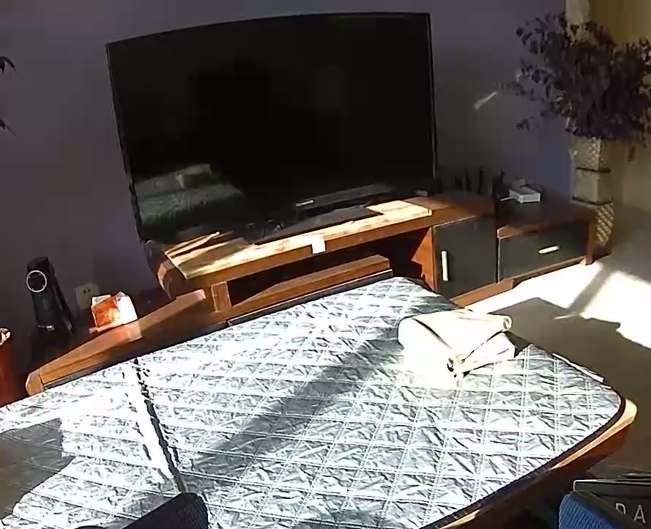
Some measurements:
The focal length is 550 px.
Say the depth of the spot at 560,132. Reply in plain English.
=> The camera sees the spot at 560,132 at a depth of 98.2 inches.
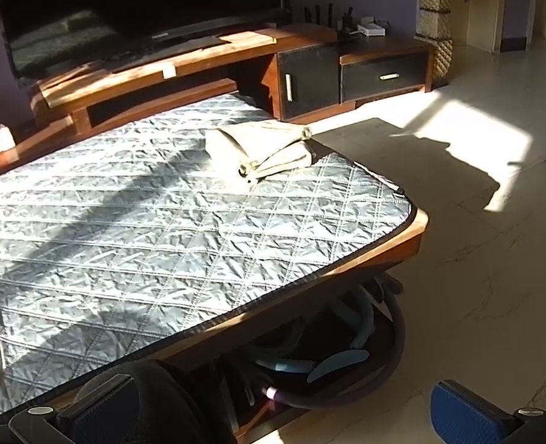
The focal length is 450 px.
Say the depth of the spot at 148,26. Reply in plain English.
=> The camera sees the spot at 148,26 at a depth of 58.6 inches.
